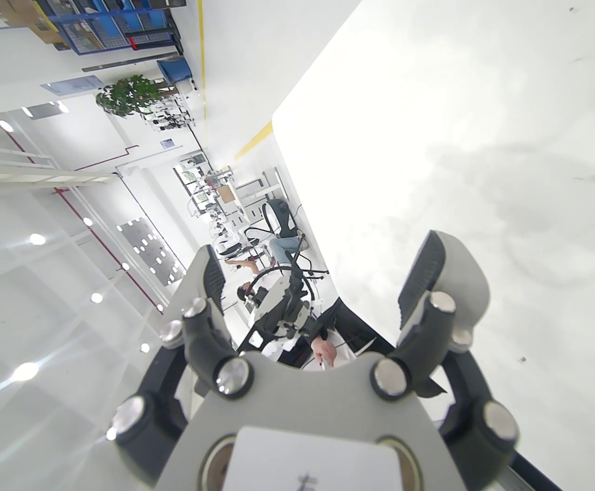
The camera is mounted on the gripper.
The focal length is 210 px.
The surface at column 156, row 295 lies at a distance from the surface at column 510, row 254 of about twenty-four feet.
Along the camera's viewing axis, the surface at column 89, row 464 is ten feet out.
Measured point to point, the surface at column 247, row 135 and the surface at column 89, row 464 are seventeen feet apart.
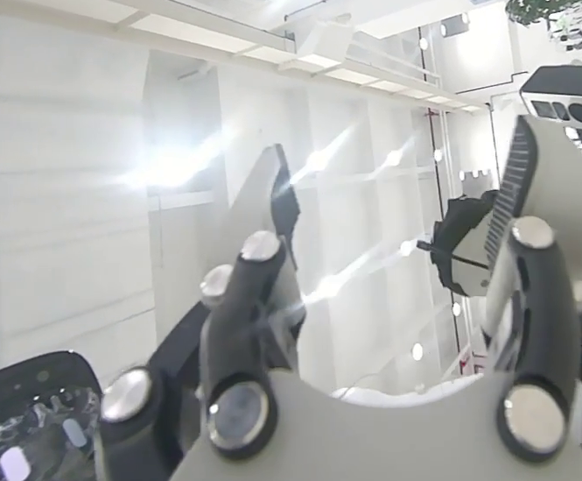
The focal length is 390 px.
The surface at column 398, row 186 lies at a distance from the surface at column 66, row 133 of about fifteen feet.
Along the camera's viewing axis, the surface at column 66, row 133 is fifteen feet out.
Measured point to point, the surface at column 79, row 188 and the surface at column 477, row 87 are twenty feet apart.
